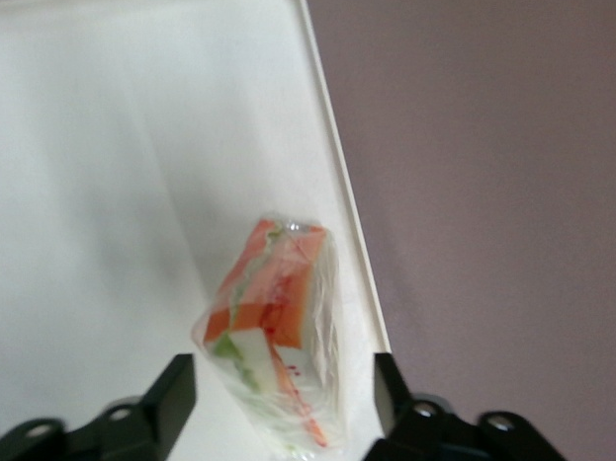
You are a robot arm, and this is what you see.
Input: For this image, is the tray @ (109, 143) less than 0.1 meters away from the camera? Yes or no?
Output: No
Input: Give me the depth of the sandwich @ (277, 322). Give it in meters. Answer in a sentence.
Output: Along the camera's viewing axis, the sandwich @ (277, 322) is 0.145 meters out.
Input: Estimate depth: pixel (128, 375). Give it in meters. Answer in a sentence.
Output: Seen from the camera, pixel (128, 375) lies at a depth of 0.242 meters.
